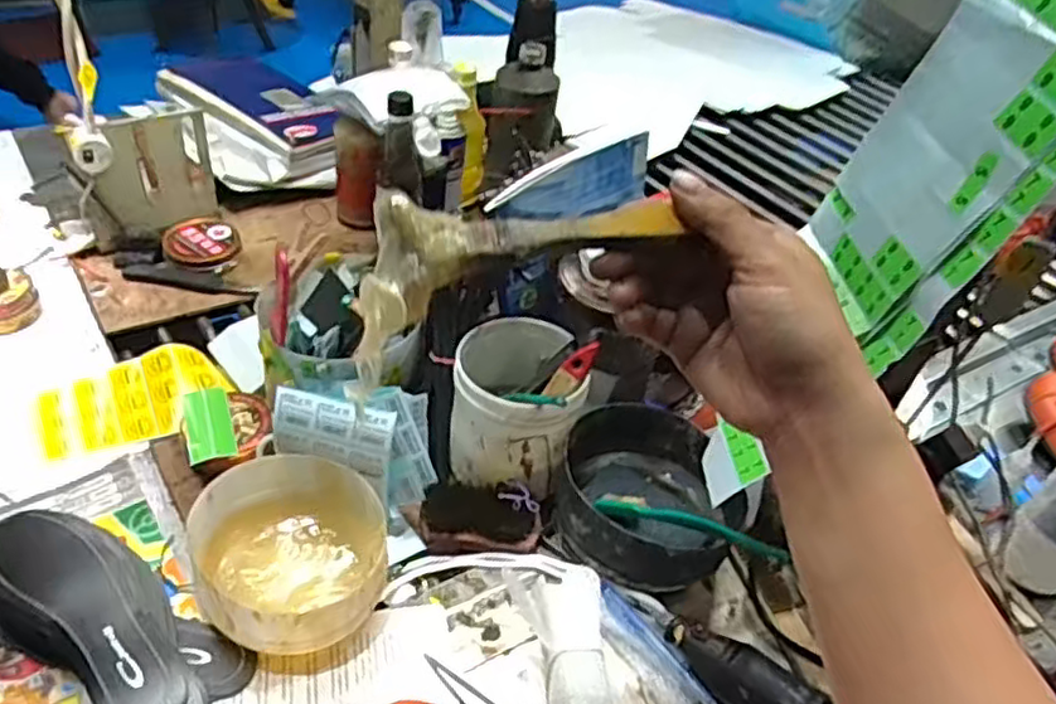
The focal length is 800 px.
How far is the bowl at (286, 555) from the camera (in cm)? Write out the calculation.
Edge pixels: (287, 453), (286, 656)
Physical span across the line of sight: about 16.0 cm
Span in pixels = sqrt((287 - 286)^2 + (656 - 453)^2) = 203 px
Depth = focal length * physical span / span in pixels = 800 * 16.0 / 203 = 63.1 cm
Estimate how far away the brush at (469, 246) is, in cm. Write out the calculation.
Edge pixels: (353, 359), (672, 198)
Physical span across the line of sight: about 14.5 cm
Span in pixels = sqrt((672 - 353)^2 + (359 - 198)^2) = 357 px
Depth = focal length * physical span / span in pixels = 800 * 14.5 / 357 = 32.5 cm
